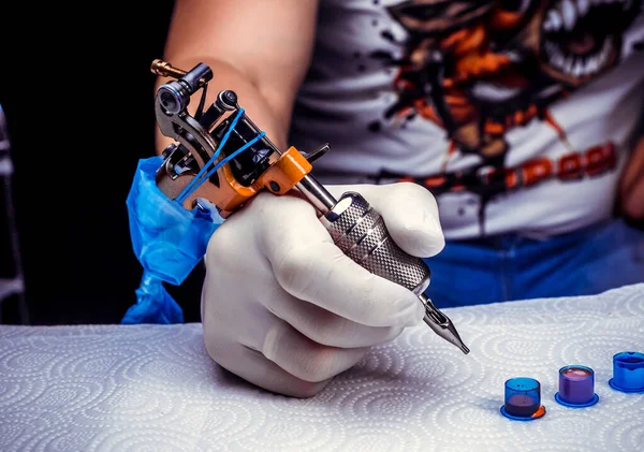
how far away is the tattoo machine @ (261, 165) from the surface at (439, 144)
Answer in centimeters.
~26 cm.
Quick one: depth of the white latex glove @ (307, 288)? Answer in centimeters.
~46 cm.
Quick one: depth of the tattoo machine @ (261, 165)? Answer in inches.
~19 in.
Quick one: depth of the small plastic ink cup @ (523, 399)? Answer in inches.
~18 in.
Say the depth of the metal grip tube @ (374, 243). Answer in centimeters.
~47 cm.
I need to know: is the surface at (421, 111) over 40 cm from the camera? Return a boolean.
True
